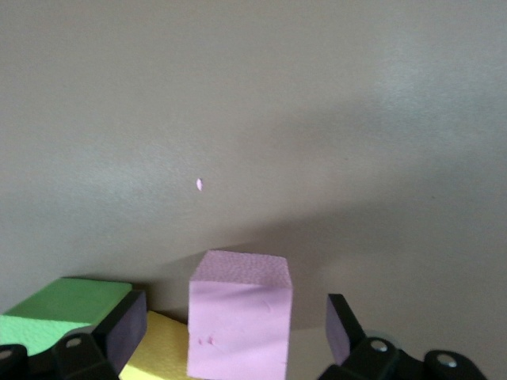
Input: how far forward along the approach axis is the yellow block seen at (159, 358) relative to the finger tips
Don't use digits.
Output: Four centimetres
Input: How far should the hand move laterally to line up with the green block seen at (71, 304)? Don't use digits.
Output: Twelve centimetres to the left
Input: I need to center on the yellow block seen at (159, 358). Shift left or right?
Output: Left
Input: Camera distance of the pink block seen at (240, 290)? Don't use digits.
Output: Eighteen centimetres
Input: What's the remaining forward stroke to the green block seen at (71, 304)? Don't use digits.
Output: Four centimetres
